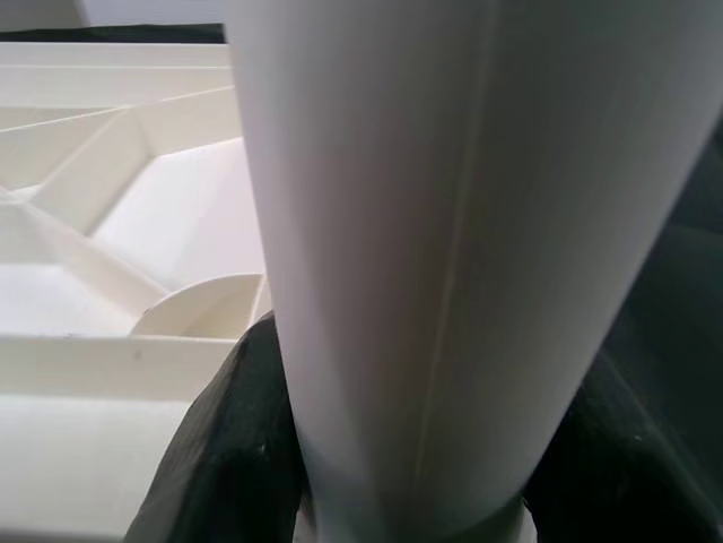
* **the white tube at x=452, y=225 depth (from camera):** 4.8 cm
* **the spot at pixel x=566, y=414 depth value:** 5.9 cm
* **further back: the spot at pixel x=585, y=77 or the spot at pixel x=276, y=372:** the spot at pixel x=276, y=372
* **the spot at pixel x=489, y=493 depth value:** 5.8 cm
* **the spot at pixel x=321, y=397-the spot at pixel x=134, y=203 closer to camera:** the spot at pixel x=321, y=397
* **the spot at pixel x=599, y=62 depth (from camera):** 4.0 cm
